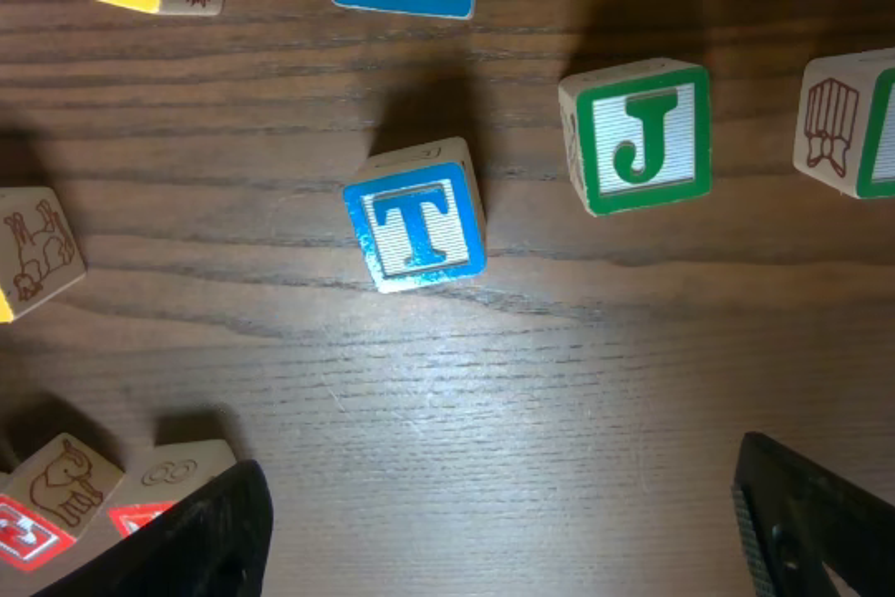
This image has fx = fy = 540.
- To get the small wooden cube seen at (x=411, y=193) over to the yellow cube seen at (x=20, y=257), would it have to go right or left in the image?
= left
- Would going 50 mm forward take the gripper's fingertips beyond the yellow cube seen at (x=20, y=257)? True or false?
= False
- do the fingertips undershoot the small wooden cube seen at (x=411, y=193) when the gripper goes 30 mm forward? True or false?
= True
